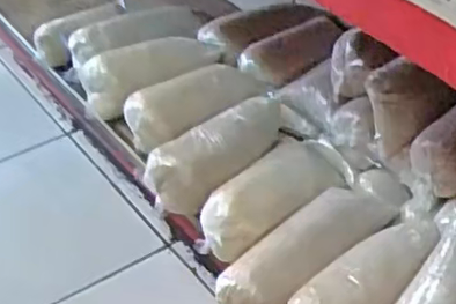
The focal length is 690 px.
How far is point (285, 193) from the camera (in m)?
0.789
